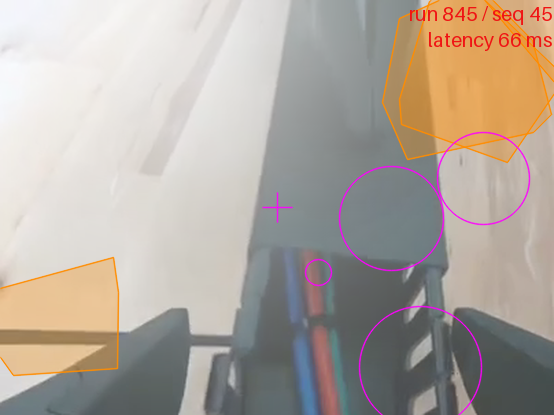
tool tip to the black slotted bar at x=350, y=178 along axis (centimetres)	3.4
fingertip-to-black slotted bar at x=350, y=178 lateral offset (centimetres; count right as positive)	+0.9
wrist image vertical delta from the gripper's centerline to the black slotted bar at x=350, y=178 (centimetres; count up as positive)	+3.1
